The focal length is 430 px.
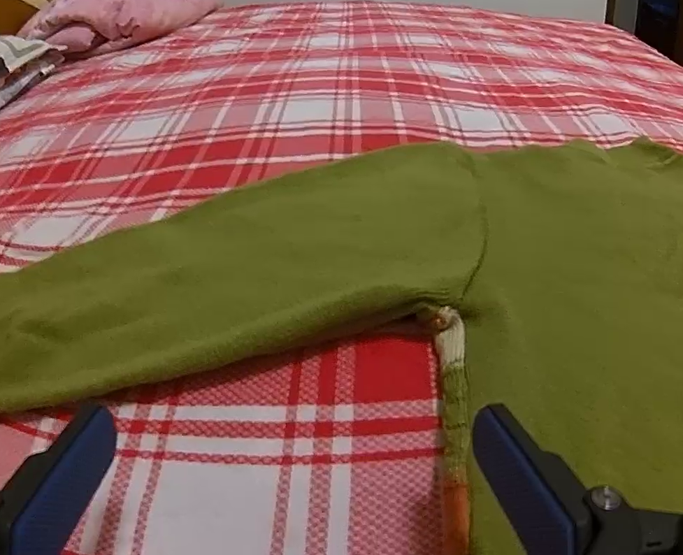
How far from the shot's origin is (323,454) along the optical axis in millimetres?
141

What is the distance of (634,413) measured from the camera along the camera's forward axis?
0.14m

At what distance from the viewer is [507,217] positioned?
0.24 meters

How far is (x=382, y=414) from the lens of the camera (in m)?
0.15

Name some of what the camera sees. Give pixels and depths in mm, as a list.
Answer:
- pink pillow (130, 8): 722 mm
- green sweater (619, 312): 183 mm

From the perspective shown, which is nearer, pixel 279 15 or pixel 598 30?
pixel 279 15

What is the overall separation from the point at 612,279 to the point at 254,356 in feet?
0.62

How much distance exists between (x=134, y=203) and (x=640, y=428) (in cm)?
31.7

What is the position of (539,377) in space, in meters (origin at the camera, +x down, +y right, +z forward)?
(0.039, 0.080, 0.155)

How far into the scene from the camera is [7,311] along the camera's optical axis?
179 mm

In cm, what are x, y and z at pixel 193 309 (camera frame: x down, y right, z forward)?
(1.4, -6.5, 18.2)

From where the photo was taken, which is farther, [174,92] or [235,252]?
[174,92]

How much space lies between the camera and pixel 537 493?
0.250 ft

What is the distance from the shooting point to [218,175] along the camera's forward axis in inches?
11.39

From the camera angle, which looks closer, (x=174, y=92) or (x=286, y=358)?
(x=286, y=358)

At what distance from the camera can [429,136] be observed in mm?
334

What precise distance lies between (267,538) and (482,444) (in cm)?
7.4

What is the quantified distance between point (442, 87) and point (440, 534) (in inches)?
16.92
